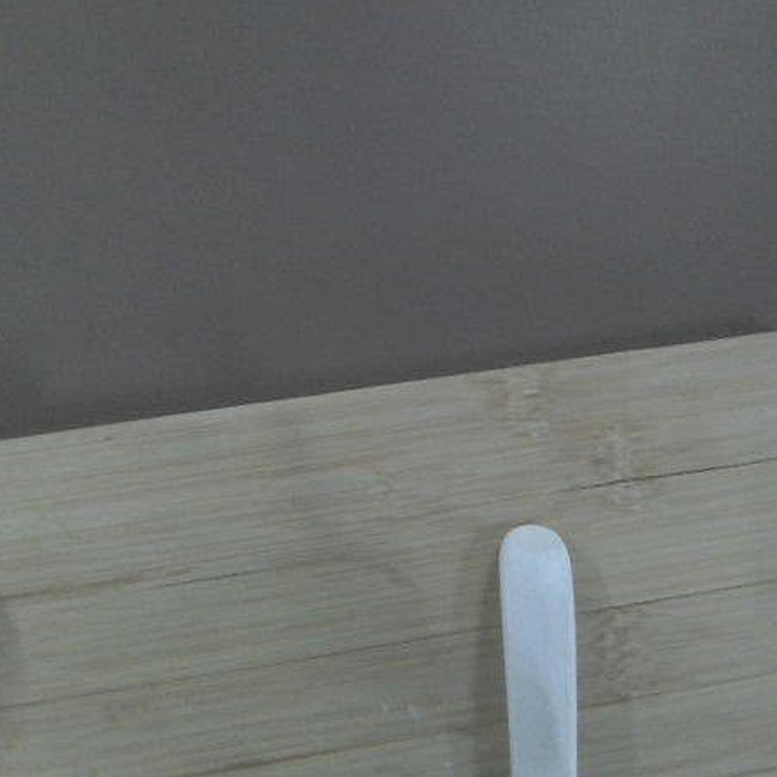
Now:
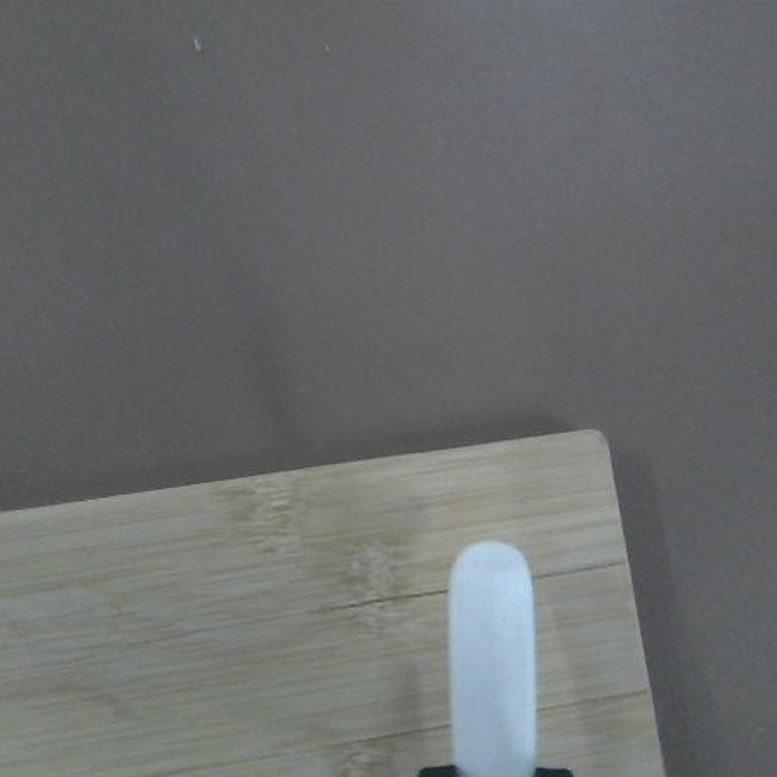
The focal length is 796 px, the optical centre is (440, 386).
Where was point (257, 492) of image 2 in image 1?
[510, 381]
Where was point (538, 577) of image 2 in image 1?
[767, 460]
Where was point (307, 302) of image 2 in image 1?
[530, 216]
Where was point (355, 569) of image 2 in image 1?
[600, 452]
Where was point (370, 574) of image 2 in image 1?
[615, 456]
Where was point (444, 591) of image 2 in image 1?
[682, 472]
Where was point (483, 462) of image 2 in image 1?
[713, 356]
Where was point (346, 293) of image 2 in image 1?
[566, 208]
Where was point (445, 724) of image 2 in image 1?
[691, 593]
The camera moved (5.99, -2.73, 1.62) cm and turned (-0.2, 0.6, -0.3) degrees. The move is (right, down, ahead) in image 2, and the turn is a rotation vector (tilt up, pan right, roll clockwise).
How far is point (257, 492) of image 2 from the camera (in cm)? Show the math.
Match in image 1: (510, 381)
Lens distortion: small
Corrected for the turn = (510, 381) rotated by (0.2, -0.6, 0.3) degrees = (502, 379)
Disparity in x = 502 − 257 = 245 px
Pixels from centre = 502 − 440 = 62 px
Depth = (focal length × move right − pixels from centre × move ahead) / disparity = (796 × 5.99 − 62 × 1.62) / 245 = (4768.04 − 100.44) / 245 = 4667.6 / 245 = 19.1 cm
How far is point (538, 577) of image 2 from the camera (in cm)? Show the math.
Match in image 1: (767, 460)
Lens distortion: small
Corrected for the turn = (767, 460) rotated by (0.2, -0.6, 0.3) degrees = (757, 459)
Disparity in x = 757 − 538 = 219 px
Pixels from centre = 757 − 440 = 317 px
Depth = (focal length × move right − pixels from centre × move ahead) / disparity = (796 × 5.99 − 317 × 1.62) / 219 = (4768.04 − 513.54) / 219 = 4254.5 / 219 = 19.4 cm
